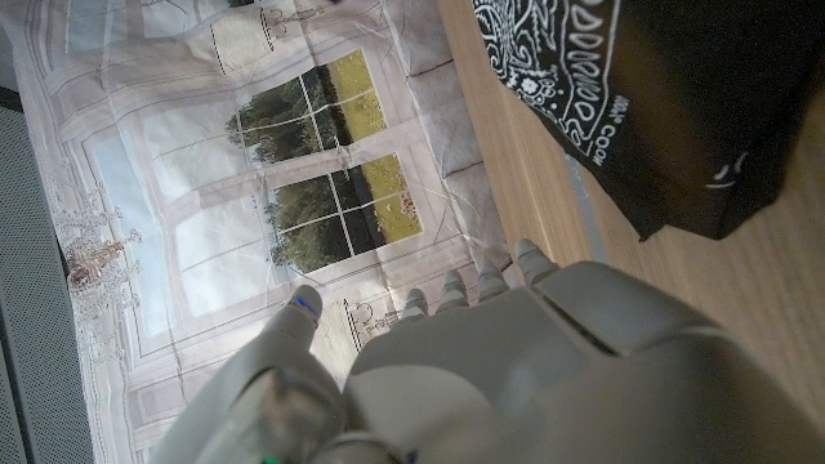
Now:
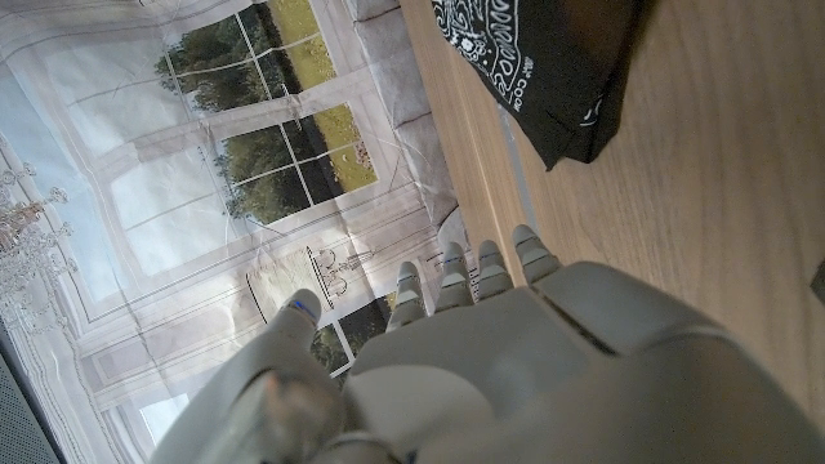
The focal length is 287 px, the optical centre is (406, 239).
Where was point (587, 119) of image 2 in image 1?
[719, 178]
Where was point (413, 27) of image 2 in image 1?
[465, 79]
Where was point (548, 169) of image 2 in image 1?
[642, 239]
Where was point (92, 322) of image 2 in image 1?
[143, 357]
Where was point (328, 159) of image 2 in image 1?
[372, 208]
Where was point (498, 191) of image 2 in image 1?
[564, 254]
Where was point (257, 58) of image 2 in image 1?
[314, 114]
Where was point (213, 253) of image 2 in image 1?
[253, 299]
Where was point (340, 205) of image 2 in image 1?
[382, 256]
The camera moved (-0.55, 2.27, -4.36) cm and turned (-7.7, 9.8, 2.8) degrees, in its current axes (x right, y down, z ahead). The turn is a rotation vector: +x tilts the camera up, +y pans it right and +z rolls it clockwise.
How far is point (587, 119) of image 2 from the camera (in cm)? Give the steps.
Same point in image 1: (719, 178)
Lens distortion: small, but non-square pixels can throw off triangulation
Depth ≈ 17.8 cm
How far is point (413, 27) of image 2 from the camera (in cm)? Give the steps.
Same point in image 1: (465, 79)
Lens distortion: small, but non-square pixels can throw off triangulation
Depth ≈ 48.9 cm
